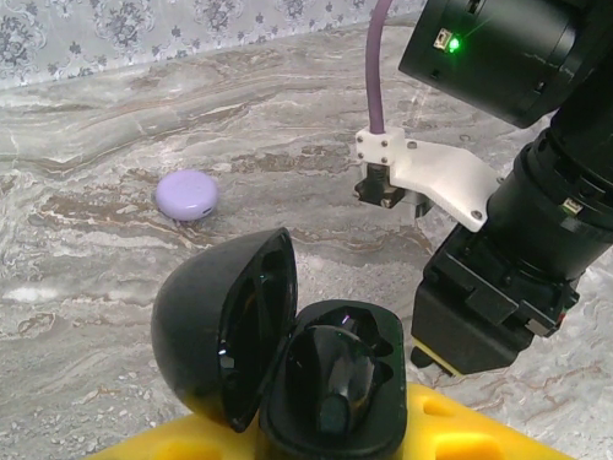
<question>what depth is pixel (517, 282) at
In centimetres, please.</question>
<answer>22.1 centimetres</answer>
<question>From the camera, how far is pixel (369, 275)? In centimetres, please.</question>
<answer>37.4 centimetres</answer>
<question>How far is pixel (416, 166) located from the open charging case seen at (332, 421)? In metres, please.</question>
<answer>0.208 metres</answer>
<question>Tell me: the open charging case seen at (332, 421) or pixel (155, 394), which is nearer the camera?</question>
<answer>the open charging case seen at (332, 421)</answer>
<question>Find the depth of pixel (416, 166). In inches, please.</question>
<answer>9.9 inches</answer>
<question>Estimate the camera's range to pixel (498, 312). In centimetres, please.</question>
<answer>21.9 centimetres</answer>
